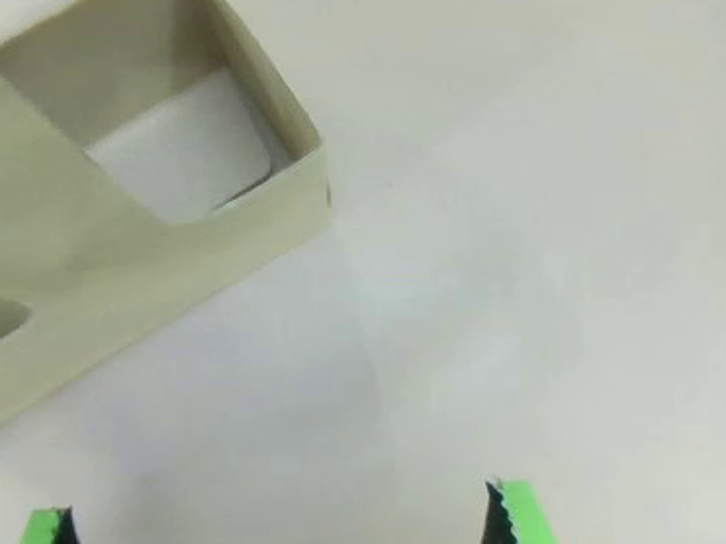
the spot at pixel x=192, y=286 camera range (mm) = 250
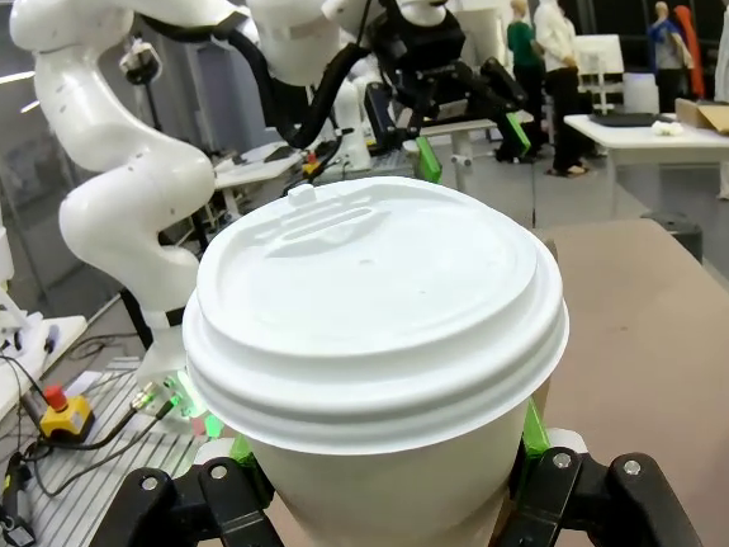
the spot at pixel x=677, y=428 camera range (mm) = 312
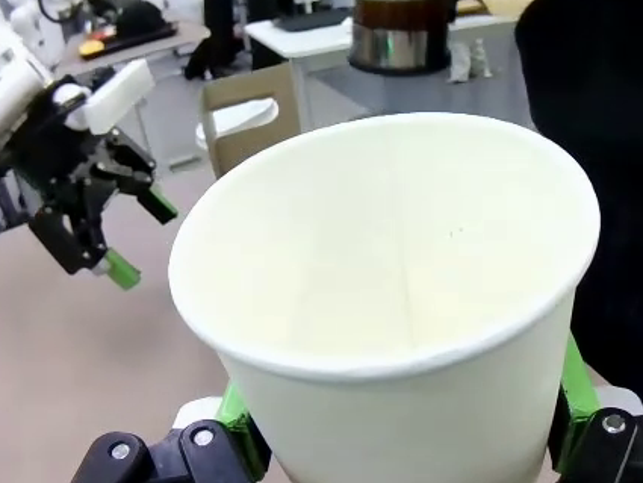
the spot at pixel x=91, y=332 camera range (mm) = 563
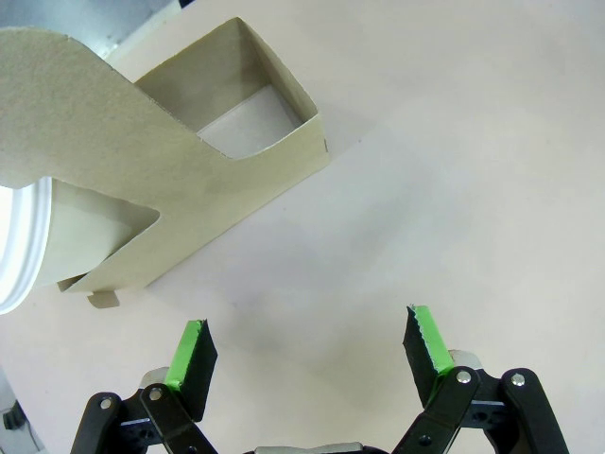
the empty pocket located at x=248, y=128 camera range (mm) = 260
